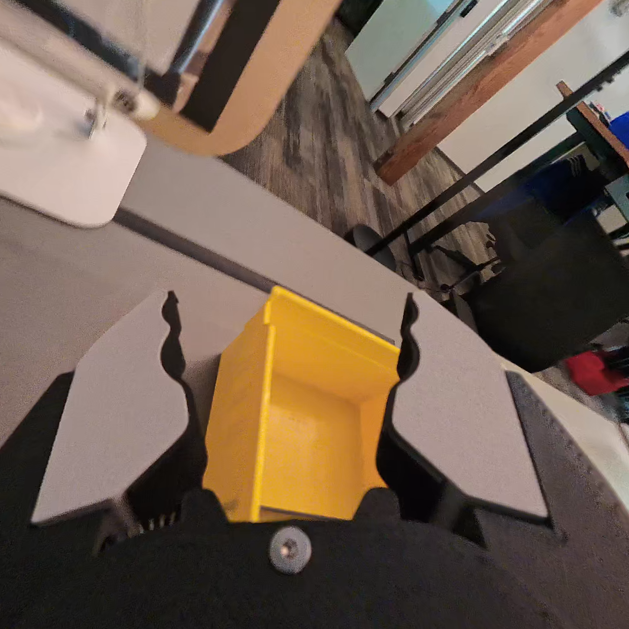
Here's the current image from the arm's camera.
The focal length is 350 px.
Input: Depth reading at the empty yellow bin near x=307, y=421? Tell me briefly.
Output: The camera is separated from the empty yellow bin near x=307, y=421 by 35.7 cm.
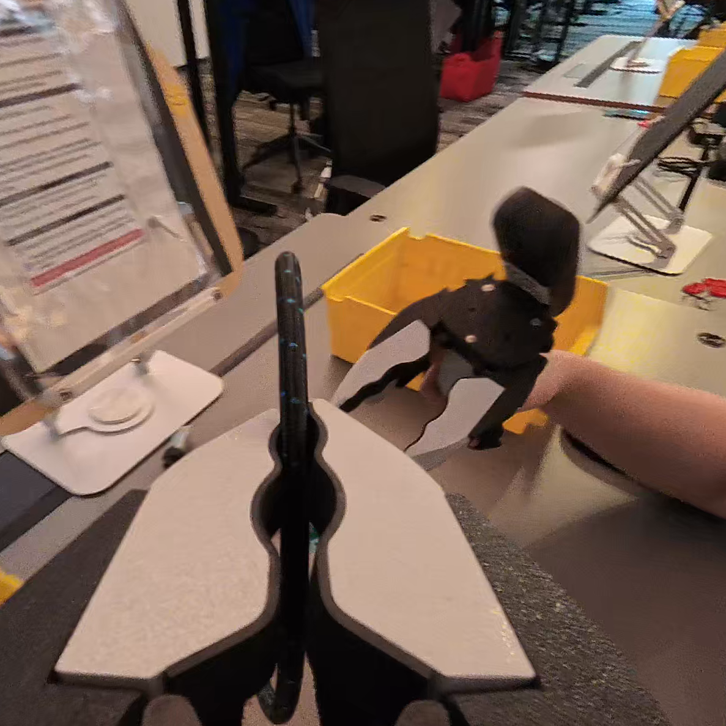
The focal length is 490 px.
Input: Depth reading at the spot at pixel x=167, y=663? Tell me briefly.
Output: The camera is separated from the spot at pixel x=167, y=663 by 5.6 cm.
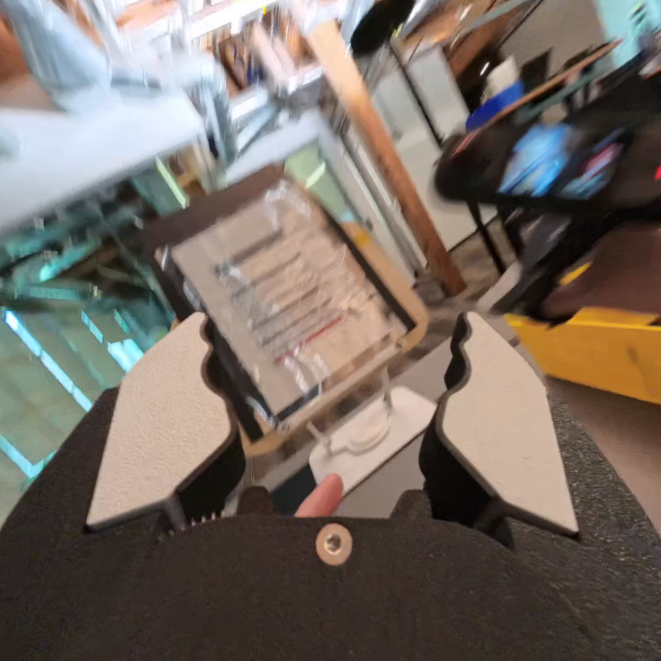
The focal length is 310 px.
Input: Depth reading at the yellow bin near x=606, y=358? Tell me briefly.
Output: The camera is separated from the yellow bin near x=606, y=358 by 31.7 cm.
